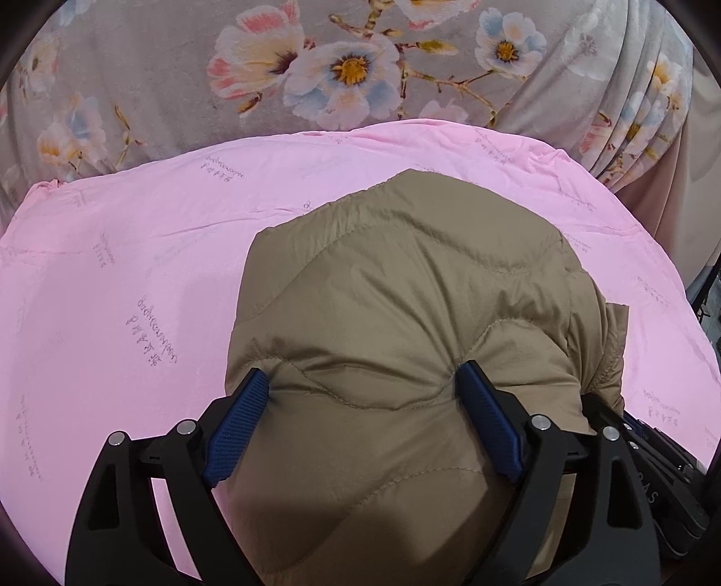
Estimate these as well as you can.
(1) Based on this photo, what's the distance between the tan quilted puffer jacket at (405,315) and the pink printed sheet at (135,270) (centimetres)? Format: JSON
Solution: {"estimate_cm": 30.7}
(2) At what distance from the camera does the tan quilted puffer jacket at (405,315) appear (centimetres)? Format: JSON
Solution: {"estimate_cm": 11.0}
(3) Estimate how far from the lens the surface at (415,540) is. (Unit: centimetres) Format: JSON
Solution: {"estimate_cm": 6.3}
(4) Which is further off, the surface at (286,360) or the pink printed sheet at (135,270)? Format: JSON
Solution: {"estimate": "pink printed sheet at (135,270)"}
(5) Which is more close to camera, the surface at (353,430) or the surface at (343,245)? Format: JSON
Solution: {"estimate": "surface at (353,430)"}
